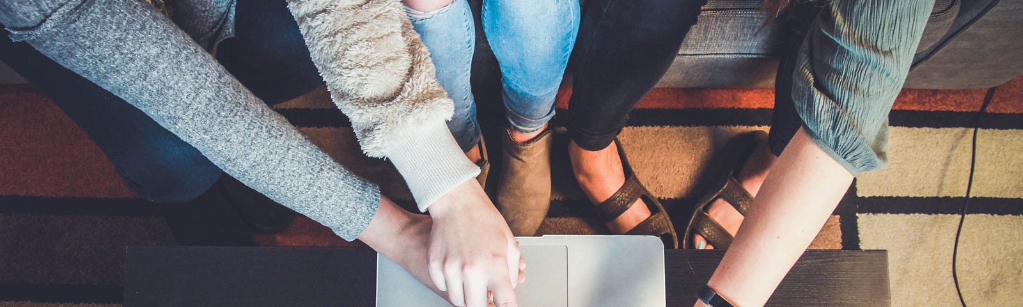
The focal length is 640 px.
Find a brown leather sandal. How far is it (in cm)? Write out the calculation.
Location: (724, 192)
Endpoints: (695, 247), (751, 131)
Apparent size = √((751 - 695)² + (247 - 131)²) = 129 px
Actual size ≈ 21.8 cm
Distance from the camera = focal length · actual size / apparent size = 640 · 21.8 / 129 = 108.2 cm
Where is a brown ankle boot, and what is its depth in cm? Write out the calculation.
Location: (525, 183)
Endpoints: (521, 235), (530, 141)
Apparent size = √((530 - 521)² + (235 - 141)²) = 94 px
Actual size ≈ 15.4 cm
Distance from the camera = focal length · actual size / apparent size = 640 · 15.4 / 94 = 104.9 cm
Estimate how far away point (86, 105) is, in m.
0.743
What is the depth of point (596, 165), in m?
1.039
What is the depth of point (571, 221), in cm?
114.2
